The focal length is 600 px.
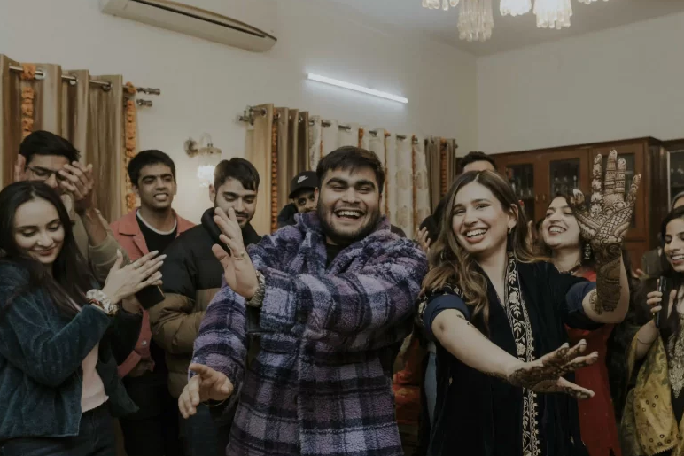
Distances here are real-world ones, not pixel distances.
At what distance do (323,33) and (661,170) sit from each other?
286cm

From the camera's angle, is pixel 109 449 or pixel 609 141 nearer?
pixel 109 449

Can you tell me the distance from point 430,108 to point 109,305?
4.31 m

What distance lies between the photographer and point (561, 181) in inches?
196

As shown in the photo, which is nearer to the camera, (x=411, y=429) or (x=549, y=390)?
(x=549, y=390)

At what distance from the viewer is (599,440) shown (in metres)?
1.74

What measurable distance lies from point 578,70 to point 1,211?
4.95m

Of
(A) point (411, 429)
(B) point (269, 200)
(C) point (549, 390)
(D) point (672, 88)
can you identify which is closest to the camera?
(C) point (549, 390)

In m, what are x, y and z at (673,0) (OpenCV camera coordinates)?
(2.51, -1.72, 4.49)

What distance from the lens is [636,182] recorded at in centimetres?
133

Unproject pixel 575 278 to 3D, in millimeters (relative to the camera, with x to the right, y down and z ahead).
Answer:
(578, 125, 1456)

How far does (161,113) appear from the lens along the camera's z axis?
360 centimetres

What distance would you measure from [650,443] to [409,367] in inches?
51.3

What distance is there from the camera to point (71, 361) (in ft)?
4.82

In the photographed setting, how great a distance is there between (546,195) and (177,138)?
3.05 m

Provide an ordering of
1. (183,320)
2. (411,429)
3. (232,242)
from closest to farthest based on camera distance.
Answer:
(232,242) → (183,320) → (411,429)

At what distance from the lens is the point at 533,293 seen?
4.51ft

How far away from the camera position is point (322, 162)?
1.46 metres

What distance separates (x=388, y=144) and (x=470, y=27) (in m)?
2.38

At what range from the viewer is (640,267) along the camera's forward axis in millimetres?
4510

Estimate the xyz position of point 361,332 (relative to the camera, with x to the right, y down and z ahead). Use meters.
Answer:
(0.04, 0.22, 1.23)

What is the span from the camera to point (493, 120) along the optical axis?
586 cm
